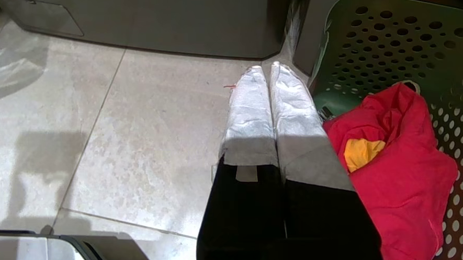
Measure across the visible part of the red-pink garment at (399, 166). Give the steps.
Actual size ≈ 30.2 cm
Endpoints: (367, 95), (437, 250)
Size in the image = √((437 − 367)² + (250 − 95)²) = 170 px
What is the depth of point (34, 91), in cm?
82.0
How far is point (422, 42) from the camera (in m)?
0.59
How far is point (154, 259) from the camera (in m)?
0.66
